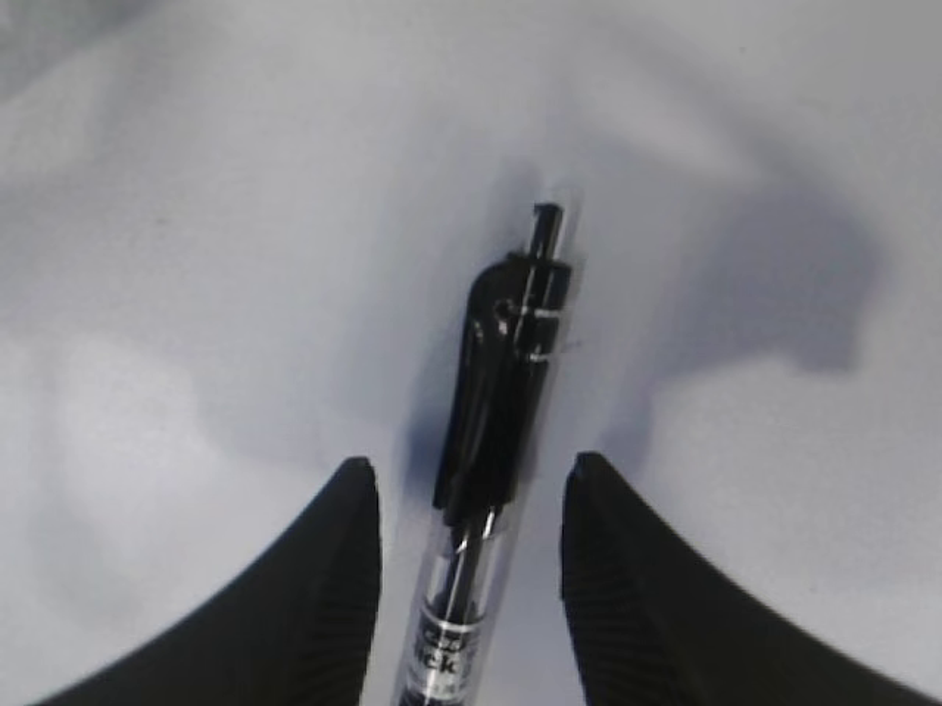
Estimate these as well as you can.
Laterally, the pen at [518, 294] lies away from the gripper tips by 0.3 in to the right.
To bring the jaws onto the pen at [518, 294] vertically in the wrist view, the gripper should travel 1.2 in up.
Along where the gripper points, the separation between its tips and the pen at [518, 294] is 0.3 in.
